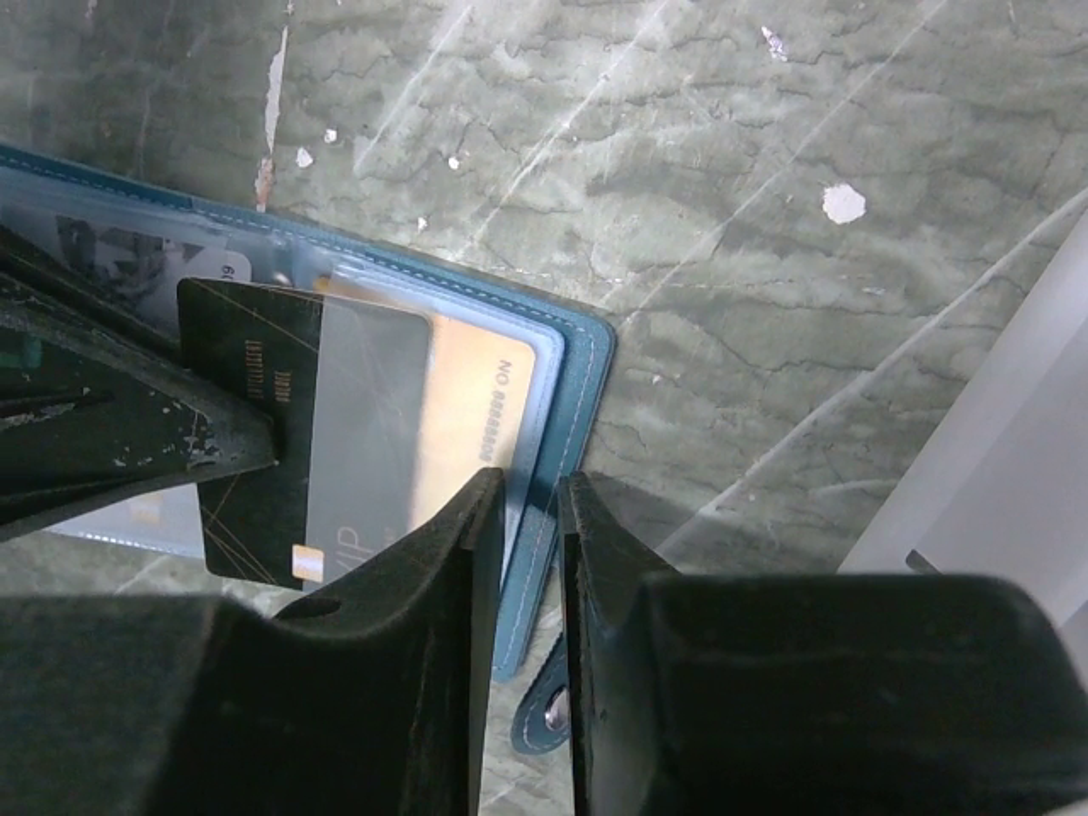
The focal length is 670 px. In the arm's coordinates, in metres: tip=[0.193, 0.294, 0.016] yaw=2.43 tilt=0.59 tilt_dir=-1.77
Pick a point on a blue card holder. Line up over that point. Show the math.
Blue card holder: pixel (572, 340)
Going straight down, the gripper lands at: (542, 478)
Gap right in the image ≈ 0.005 m
Gap up in the image ≈ 0.031 m
Image right, in the arm's axes = (cos(yaw), sin(yaw)) = (cos(2.43), sin(2.43)) = (-0.757, 0.653)
Image up, in the arm's axes = (-sin(yaw), cos(yaw)) = (-0.653, -0.757)
Move = gap right · image right + gap up · image up = 0.005 · (-0.757, 0.653) + 0.031 · (-0.653, -0.757) = (-0.024, -0.020) m
Goal = tip + move = (0.193, 0.294) + (-0.024, -0.020) = (0.169, 0.274) m
Length of the move = √((-0.024)² + (-0.020)²) = 0.031 m
Already lined up (within 0.02 m)? 0.031 ≥ 0.02, so no
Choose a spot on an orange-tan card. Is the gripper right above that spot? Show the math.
Orange-tan card: pixel (481, 369)
Going straight down, the gripper lands at: (542, 478)
Gap right in the image ≈ -0.013 m
Gap up in the image ≈ 0.024 m
Image right, in the arm's axes = (cos(yaw), sin(yaw)) = (cos(2.43), sin(2.43)) = (-0.757, 0.653)
Image up, in the arm's axes = (-sin(yaw), cos(yaw)) = (-0.653, -0.757)
Move = gap right · image right + gap up · image up = -0.013 · (-0.757, 0.653) + 0.024 · (-0.653, -0.757) = (-0.006, -0.027) m
Goal = tip + move = (0.193, 0.294) + (-0.006, -0.027) = (0.187, 0.267) m
Length of the move = √((-0.006)² + (-0.027)²) = 0.028 m
Lined up (within 0.02 m)? 0.028 ≥ 0.02, so no
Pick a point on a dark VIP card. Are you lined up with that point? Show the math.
Dark VIP card: pixel (334, 366)
Going straight down, the gripper lands at: (542, 478)
Gap right in the image ≈ -0.047 m
Gap up in the image ≈ 0.023 m
Image right, in the arm's axes = (cos(yaw), sin(yaw)) = (cos(2.43), sin(2.43)) = (-0.757, 0.653)
Image up, in the arm's axes = (-sin(yaw), cos(yaw)) = (-0.653, -0.757)
Move = gap right · image right + gap up · image up = -0.047 · (-0.757, 0.653) + 0.023 · (-0.653, -0.757) = (0.021, -0.048) m
Goal = tip + move = (0.193, 0.294) + (0.021, -0.048) = (0.214, 0.246) m
Length of the move = √(0.021² + (-0.048)²) = 0.052 m
Lined up (within 0.02 m)? 0.052 ≥ 0.02, so no
